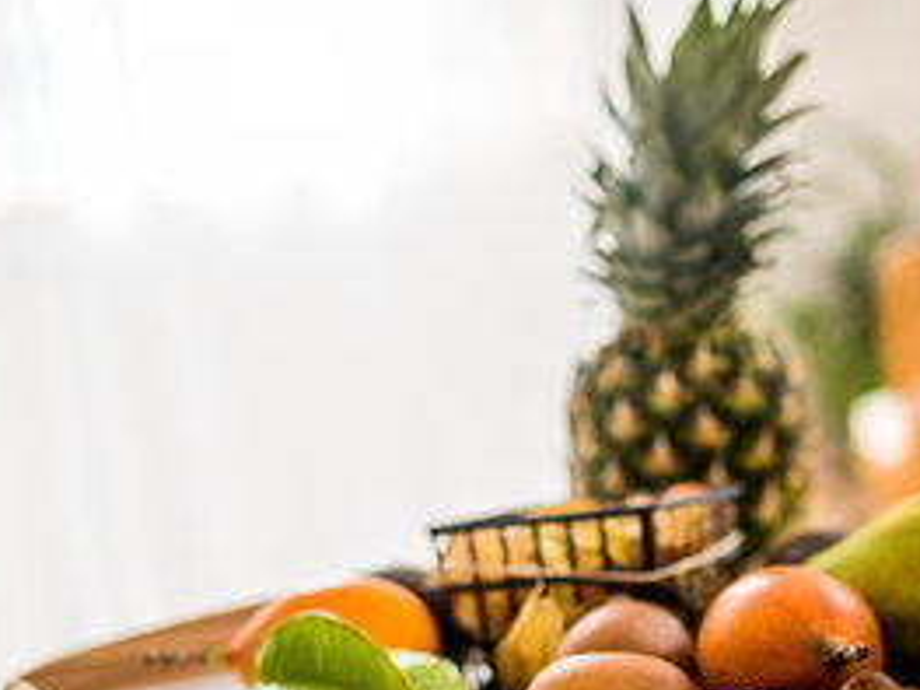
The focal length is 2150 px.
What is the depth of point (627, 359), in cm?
116.9
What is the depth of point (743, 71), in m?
1.131
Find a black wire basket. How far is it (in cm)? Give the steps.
Location: (585, 558)
Edges: (432, 579), (739, 534)
Span in pixels = √((739 − 432)² + (579 − 534)²) = 310 px
Physical span ≈ 13.9 cm
Distance = focal length × physical span / span in pixels = 2150 × 13.9 / 310 = 96.4 cm
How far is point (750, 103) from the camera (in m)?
1.134
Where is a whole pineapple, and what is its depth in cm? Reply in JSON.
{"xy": [690, 278], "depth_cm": 116.0}
